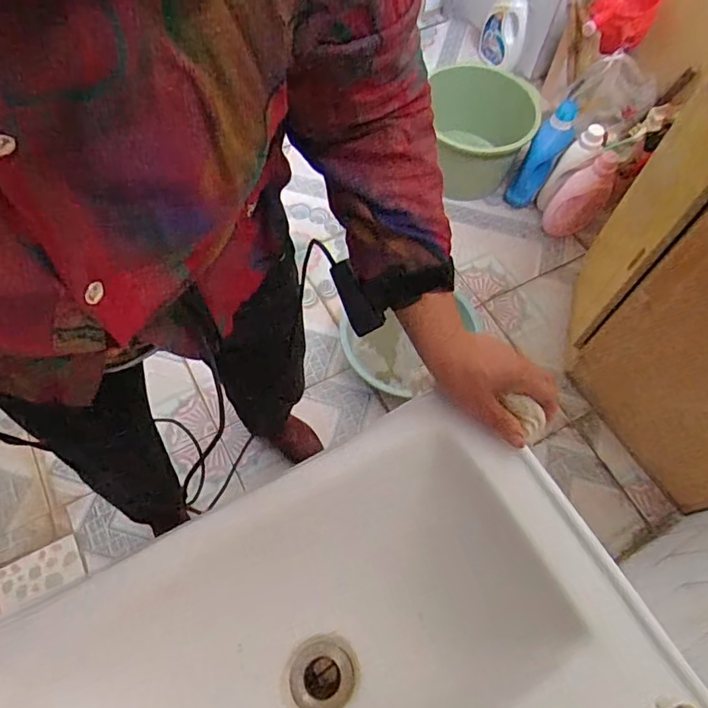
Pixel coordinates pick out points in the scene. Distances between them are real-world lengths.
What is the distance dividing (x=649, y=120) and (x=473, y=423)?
4.970 ft

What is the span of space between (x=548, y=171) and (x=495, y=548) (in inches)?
56.30

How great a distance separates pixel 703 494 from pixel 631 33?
1389 mm

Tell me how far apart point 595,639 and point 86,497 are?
1.12 meters

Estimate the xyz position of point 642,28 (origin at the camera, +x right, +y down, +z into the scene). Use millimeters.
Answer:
(896, -1012, 1631)

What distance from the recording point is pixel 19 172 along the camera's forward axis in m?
0.22

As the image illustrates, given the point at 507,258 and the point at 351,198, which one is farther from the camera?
the point at 507,258

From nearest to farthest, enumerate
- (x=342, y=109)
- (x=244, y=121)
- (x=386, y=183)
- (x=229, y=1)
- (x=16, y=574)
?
(x=229, y=1)
(x=244, y=121)
(x=342, y=109)
(x=386, y=183)
(x=16, y=574)

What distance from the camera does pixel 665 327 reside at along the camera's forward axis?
1.15 m

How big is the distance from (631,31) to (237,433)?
1685 mm

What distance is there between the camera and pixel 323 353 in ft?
4.55

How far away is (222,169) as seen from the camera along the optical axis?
0.26 meters

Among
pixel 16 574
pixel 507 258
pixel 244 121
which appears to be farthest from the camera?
pixel 507 258

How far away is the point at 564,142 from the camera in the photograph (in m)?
1.56

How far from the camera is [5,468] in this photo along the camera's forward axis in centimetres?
119.1

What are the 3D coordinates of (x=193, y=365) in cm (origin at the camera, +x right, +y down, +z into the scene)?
(-40.4, 2.8, 131.9)

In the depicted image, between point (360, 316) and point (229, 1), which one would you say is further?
point (360, 316)

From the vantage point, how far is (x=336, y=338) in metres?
1.39

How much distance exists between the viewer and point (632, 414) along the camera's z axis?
1277mm

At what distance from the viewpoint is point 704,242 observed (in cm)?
99.3

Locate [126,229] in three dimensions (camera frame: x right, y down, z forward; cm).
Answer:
(-11.2, -6.1, 25.8)

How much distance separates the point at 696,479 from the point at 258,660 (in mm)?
1075
